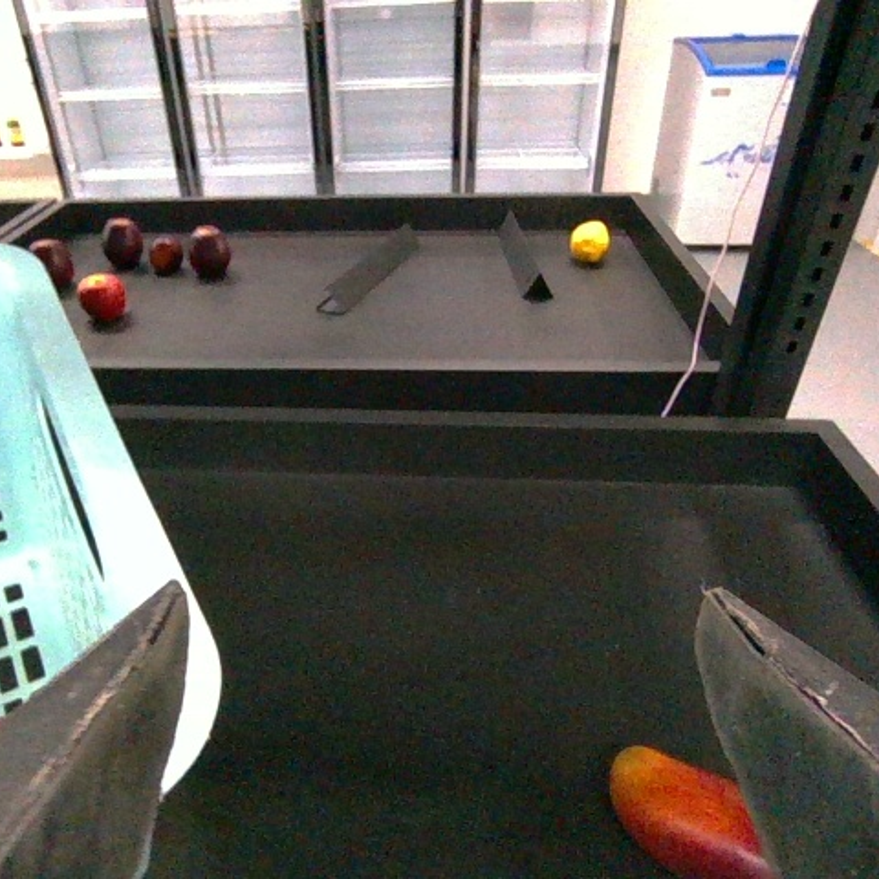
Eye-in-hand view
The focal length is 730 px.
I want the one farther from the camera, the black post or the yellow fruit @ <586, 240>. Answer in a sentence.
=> Comparing the yellow fruit @ <586, 240> and the black post, the more distant object is the yellow fruit.
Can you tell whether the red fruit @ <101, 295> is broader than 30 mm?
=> yes
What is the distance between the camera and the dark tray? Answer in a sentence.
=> The dark tray has a depth from the camera of 664 mm.
